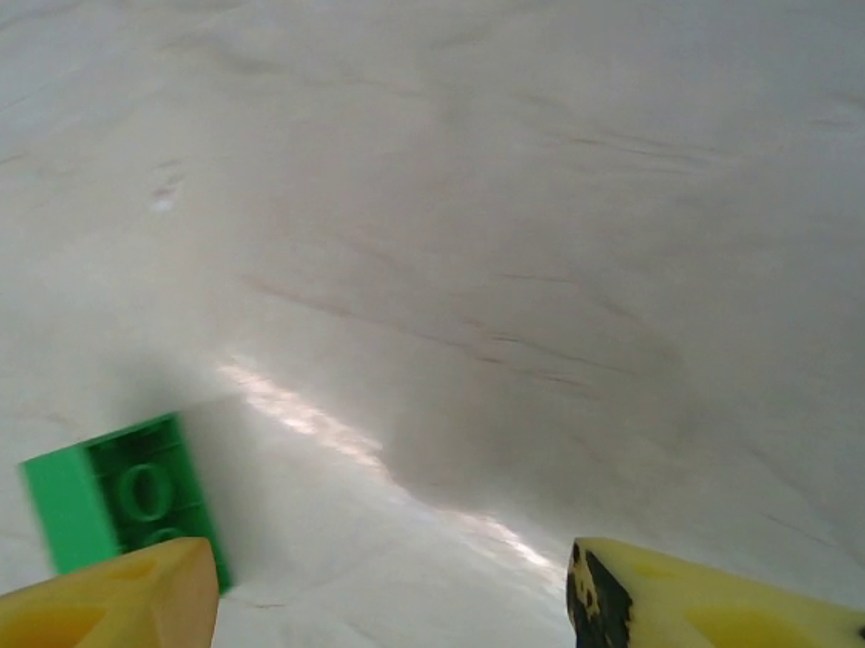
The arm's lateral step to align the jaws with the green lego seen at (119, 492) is 6 cm left.
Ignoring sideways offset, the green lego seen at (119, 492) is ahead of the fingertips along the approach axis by 4 cm.
